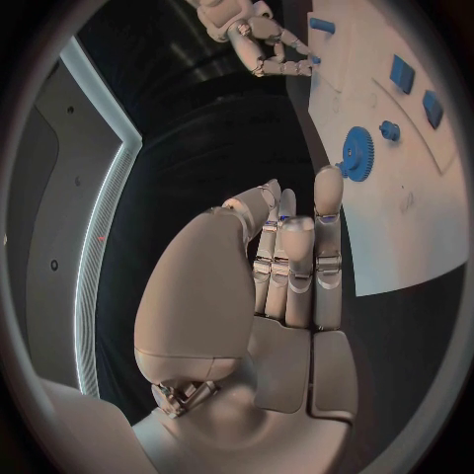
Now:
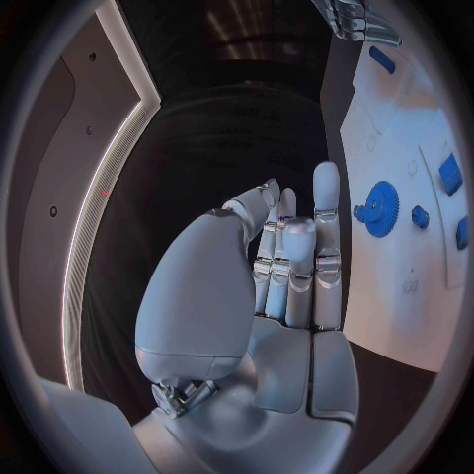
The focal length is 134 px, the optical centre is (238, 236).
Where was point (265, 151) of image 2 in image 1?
[247, 156]
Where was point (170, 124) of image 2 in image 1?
[154, 158]
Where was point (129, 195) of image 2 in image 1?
[126, 234]
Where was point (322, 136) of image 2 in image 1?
[298, 126]
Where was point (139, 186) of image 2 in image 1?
[134, 223]
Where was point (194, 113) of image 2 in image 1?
[174, 141]
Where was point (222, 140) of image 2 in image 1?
[206, 158]
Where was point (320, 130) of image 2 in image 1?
[295, 121]
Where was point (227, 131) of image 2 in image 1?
[209, 149]
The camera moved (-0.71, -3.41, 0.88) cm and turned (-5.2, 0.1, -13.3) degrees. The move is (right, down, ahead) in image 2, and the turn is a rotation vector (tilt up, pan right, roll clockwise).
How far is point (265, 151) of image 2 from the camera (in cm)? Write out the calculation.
In image 1: (247, 156)
Lens distortion: too large to triangulate
Estimated depth ≈ 67.5 cm
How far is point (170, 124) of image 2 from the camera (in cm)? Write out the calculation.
In image 1: (154, 158)
Lens distortion: too large to triangulate
Estimated depth ≈ 89.8 cm
